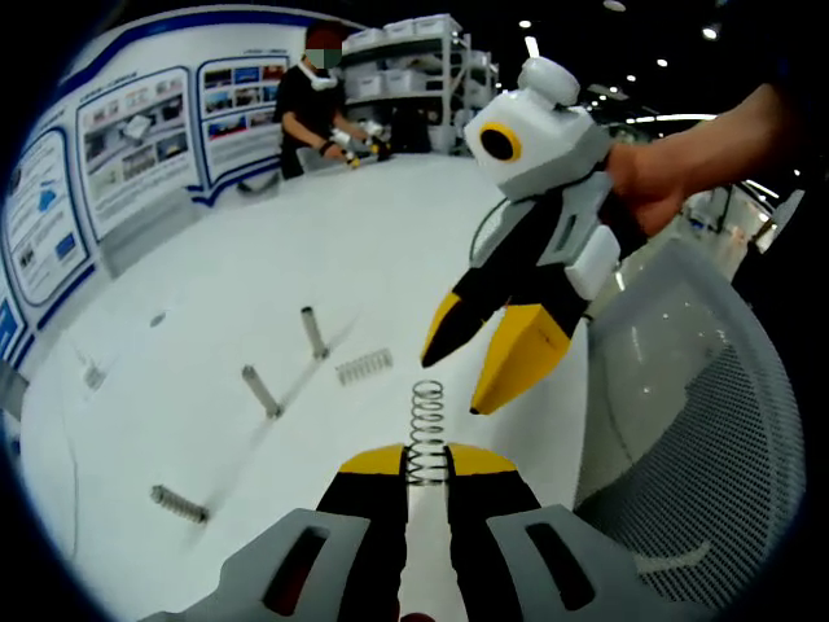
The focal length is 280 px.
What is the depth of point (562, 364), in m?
0.252
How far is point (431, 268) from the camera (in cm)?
39.3
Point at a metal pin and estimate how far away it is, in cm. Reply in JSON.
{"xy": [275, 408], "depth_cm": 20.5}
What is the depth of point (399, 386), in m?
0.239
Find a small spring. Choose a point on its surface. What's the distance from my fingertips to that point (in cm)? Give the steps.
Where the fingertips would meet: pixel (427, 446), depth ≈ 11.6 cm
Small spring: pixel (355, 369), depth ≈ 24.8 cm
Ahead = object depth - fingertip depth = 24.8 - 11.6 = 13.2 cm
Right of the fingertips ≈ -6.3 cm
Down from the fingertips ≈ -1.0 cm
Straight-line distance = √(ahead² + right² + down²) = √(13.2² + (-6.3)² + (-1.0)²) = 14.7 cm
